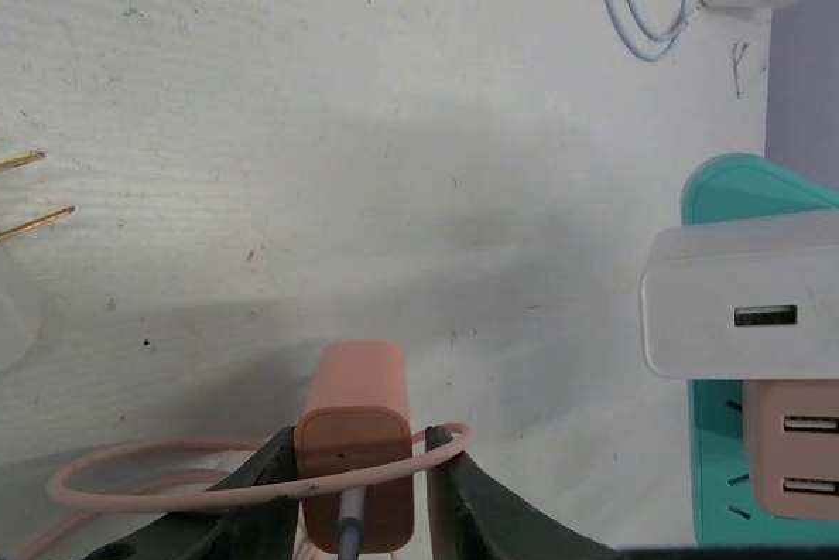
**If someone viewed this photo upside down, would the tan USB charger at (793, 413) look higher than the white charger at (740, 296) to them?**
yes

**If you crop this photo a little at a time from the bottom edge, which of the white charger at (740, 296) or the teal plastic socket block at (736, 184) gets cut off first?**
the white charger

**From the camera's view, which way, left or right, would the gripper need to slide to meet the teal plastic socket block at (736, 184)?**
right

